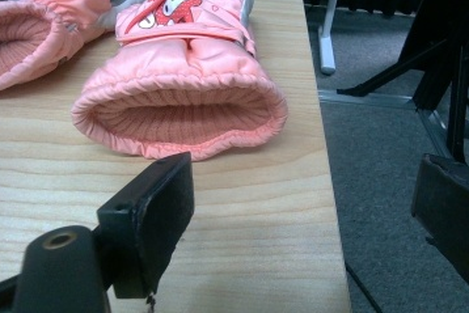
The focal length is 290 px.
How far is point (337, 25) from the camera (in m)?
1.744
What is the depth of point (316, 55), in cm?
148.8
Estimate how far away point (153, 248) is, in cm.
6.9
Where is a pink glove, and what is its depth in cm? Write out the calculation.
Location: (184, 94)
Opposite edges: (88, 79), (270, 79)
Size in pixels = 270 - 88 = 182 px
Actual size ~ 8.1 cm
Distance from the camera = focal length * actual size / size in pixels = 290 * 8.1 / 182 = 12.9 cm
